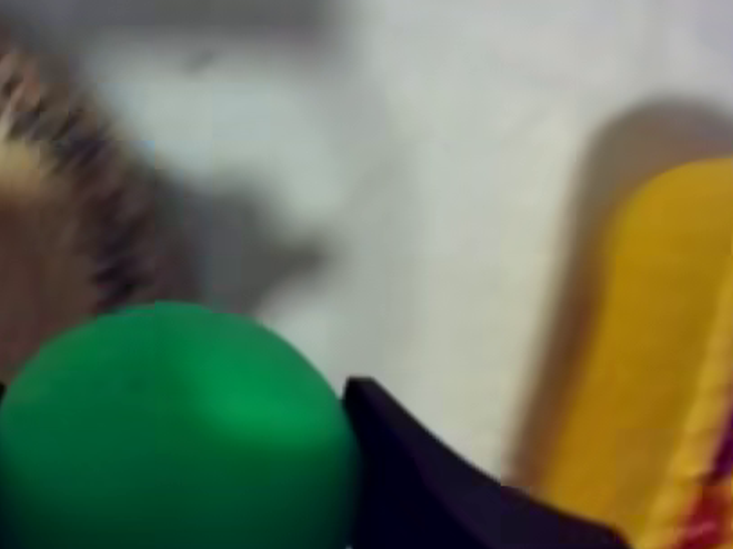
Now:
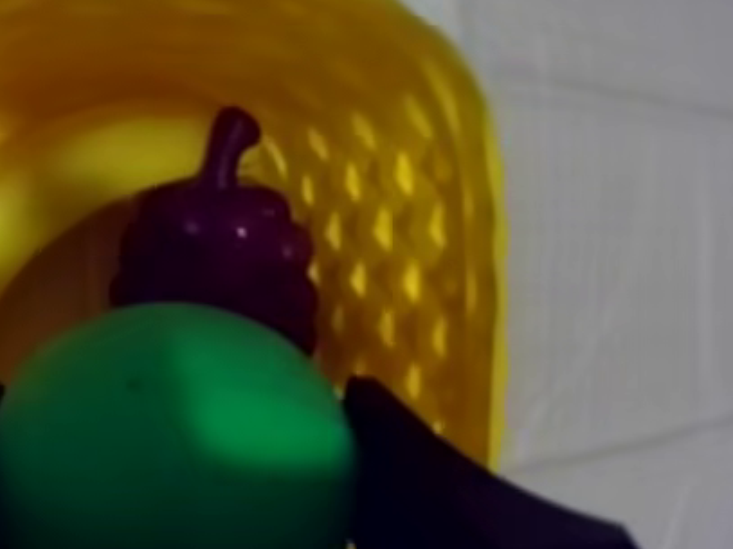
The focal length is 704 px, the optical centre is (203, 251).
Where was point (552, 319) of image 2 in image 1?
out of view
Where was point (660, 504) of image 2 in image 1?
out of view
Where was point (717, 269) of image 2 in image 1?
out of view
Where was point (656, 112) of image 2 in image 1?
out of view
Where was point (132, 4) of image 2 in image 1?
out of view
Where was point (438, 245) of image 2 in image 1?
out of view
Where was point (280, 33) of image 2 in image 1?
out of view
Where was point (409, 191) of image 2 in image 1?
out of view
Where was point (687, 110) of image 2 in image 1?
out of view
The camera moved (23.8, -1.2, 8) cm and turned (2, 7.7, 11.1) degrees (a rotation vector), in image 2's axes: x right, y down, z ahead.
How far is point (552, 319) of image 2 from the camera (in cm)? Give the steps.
In image 1: out of view, so can't triangulate
Depth by eye: about 27.7 cm
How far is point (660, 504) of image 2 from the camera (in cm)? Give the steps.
In image 1: out of view, so can't triangulate
Depth by eye: about 30.4 cm
